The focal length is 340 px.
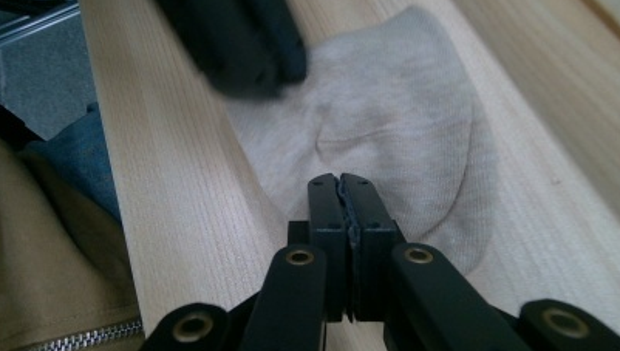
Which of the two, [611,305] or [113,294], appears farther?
[113,294]

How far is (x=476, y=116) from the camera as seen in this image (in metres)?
0.130

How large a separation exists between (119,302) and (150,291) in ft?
0.214

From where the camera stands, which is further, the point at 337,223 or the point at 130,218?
the point at 130,218

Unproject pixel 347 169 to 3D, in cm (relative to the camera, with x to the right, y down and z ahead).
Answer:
(1.3, -0.2, 11.8)

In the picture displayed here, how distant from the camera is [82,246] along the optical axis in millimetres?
200

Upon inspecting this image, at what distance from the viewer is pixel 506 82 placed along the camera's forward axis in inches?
5.32

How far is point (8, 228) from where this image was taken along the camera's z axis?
177mm

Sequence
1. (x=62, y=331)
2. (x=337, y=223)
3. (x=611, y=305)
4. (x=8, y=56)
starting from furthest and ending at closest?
(x=8, y=56) → (x=62, y=331) → (x=611, y=305) → (x=337, y=223)

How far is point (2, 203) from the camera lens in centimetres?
18.3

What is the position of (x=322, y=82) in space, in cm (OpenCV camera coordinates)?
(0.5, -3.7, 13.6)

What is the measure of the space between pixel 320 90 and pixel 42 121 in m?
1.113

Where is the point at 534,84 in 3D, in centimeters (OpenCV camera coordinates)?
(8.9, -3.6, 13.3)

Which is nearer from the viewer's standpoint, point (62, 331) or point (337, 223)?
point (337, 223)

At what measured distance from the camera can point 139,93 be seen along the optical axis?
15.7 centimetres

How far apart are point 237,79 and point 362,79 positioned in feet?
0.188

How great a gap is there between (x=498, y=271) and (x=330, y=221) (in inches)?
3.01

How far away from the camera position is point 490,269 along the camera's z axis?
11.5 centimetres

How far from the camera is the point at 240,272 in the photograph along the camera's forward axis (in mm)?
125

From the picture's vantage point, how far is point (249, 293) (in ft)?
0.402

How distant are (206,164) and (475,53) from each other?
0.401 ft

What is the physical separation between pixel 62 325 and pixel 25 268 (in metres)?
0.038

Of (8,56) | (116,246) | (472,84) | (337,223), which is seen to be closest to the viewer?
(337,223)
